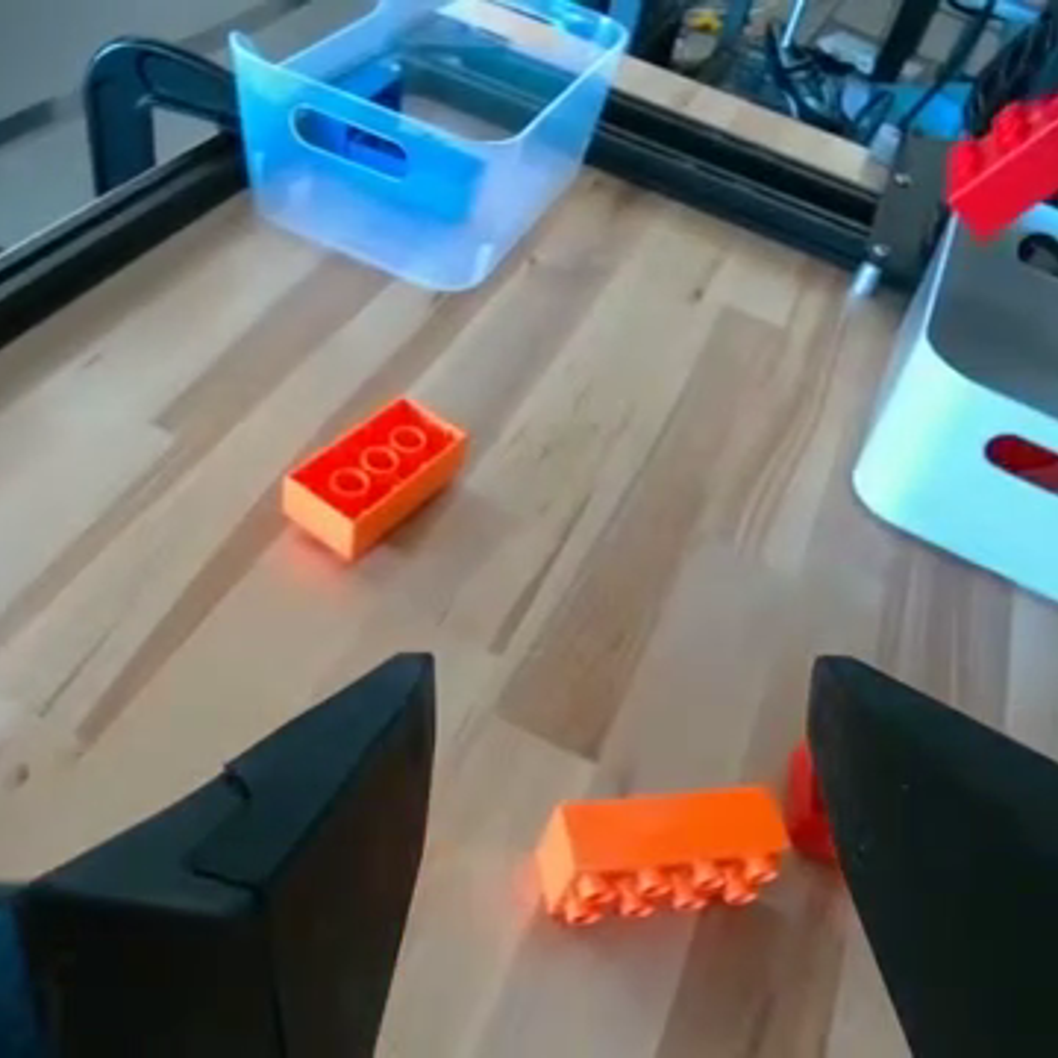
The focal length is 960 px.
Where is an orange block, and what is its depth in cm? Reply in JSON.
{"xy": [360, 486], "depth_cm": 33.6}
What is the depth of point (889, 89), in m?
2.12
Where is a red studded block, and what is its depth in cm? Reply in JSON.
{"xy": [1053, 136], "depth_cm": 29.1}
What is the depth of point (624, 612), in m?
0.35
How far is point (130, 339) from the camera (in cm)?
38.4
